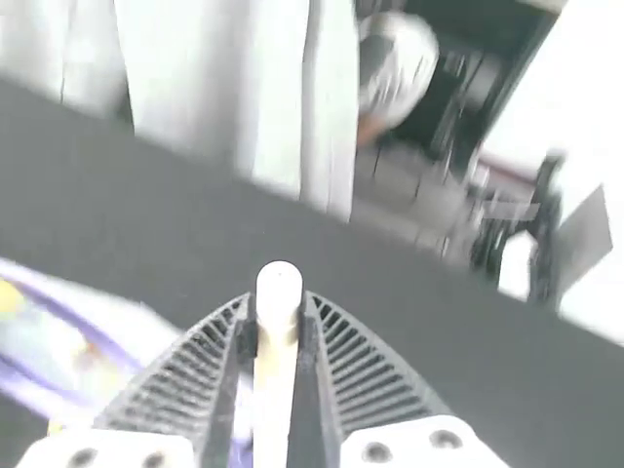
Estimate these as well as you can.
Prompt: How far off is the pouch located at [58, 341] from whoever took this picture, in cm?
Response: around 34.1 cm

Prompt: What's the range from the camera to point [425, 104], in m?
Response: around 1.478 m

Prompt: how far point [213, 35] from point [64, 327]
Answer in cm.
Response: around 39.2 cm

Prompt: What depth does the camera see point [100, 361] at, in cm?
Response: around 33.8 cm

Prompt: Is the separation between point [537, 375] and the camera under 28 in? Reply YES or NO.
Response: YES

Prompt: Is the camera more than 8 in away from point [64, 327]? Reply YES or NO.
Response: YES

